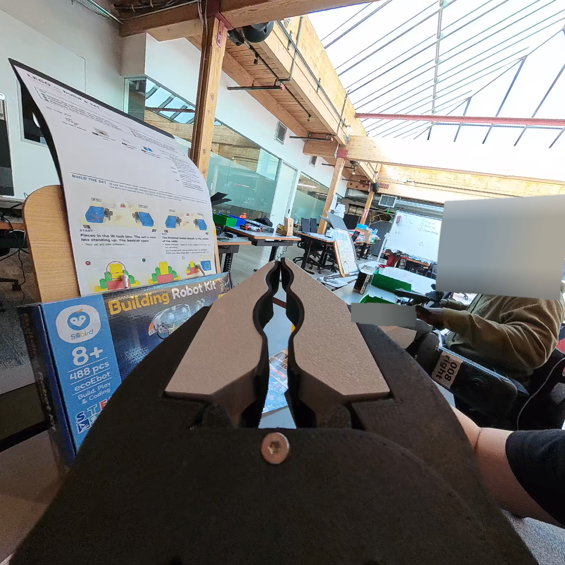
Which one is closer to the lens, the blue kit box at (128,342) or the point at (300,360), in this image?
point at (300,360)
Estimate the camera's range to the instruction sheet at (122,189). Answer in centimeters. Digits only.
40
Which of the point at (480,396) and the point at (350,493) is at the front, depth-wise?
point at (350,493)
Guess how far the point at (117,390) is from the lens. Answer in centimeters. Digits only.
7
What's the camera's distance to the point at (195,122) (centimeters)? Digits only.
288
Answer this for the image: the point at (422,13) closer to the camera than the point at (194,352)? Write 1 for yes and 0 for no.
0
